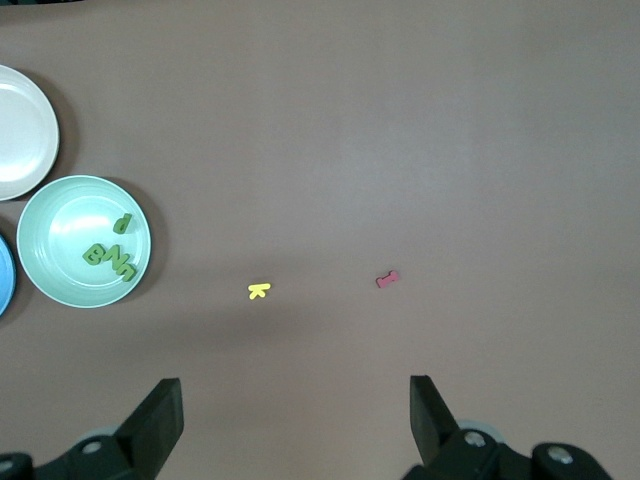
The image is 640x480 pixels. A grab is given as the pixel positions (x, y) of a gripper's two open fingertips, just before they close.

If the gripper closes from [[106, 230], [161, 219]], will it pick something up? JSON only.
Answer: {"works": true}

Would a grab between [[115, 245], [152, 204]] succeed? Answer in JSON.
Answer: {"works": false, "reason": "slips"}

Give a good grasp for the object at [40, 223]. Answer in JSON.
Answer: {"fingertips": [[93, 238], [99, 271]]}

